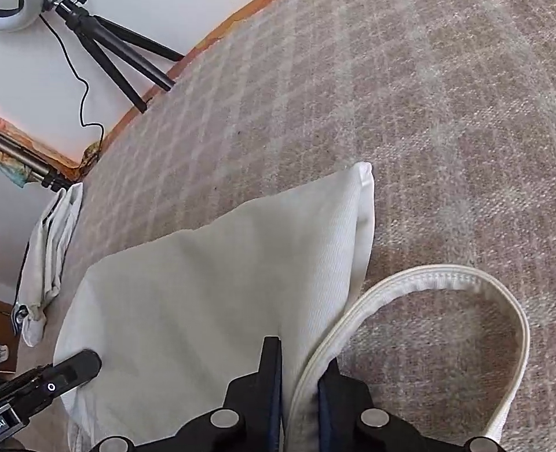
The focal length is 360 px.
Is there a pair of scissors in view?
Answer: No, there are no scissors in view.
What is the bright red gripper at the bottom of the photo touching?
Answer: The gripper at the bottom is black, not bright red, and it is at the white fabric.
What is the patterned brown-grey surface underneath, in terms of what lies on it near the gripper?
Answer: A white piece of fabric with a strap-like loop is lying on the patterned brown-grey surface.
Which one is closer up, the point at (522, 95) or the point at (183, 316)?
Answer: When the point at (522, 95) and the point at (183, 316) are compared by distance to the camera, the closer is the point at (522, 95).
